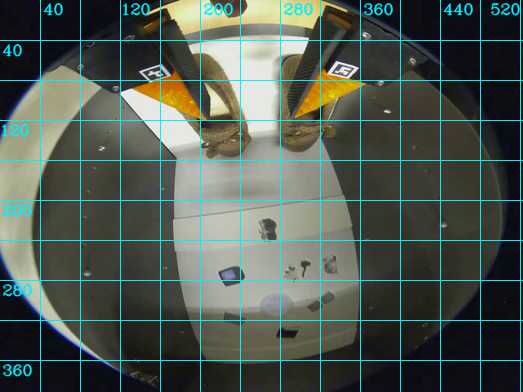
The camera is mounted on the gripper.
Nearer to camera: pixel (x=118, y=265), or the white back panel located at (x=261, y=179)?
pixel (x=118, y=265)
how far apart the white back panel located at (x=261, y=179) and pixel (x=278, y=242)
~13.9 centimeters
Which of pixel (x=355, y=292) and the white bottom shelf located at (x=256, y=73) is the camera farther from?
pixel (x=355, y=292)
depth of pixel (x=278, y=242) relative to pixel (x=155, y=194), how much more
~4.2 centimeters
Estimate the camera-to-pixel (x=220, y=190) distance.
~33.1 centimeters
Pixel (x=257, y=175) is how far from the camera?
~34.0 centimeters
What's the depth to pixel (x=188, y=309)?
~26.4 centimeters
